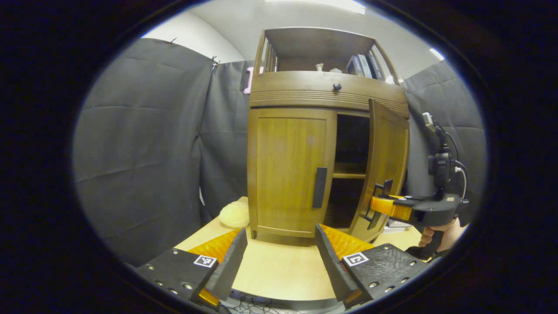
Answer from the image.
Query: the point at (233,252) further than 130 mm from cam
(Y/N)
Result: N
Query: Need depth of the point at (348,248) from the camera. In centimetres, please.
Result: 6.7 cm
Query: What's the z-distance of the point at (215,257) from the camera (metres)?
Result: 0.060 m
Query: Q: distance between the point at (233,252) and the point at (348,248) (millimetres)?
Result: 80 mm
